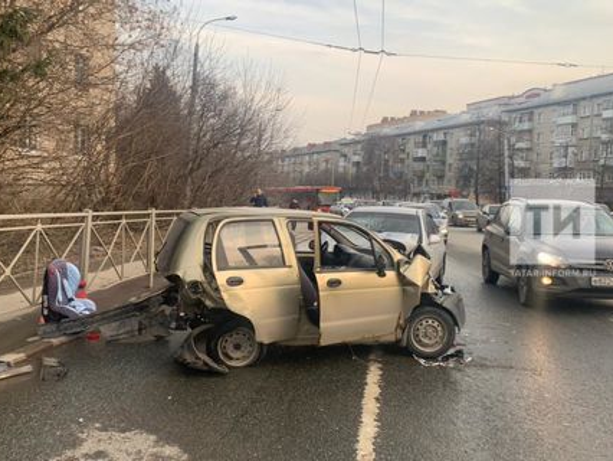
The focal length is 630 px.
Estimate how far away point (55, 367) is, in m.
5.72
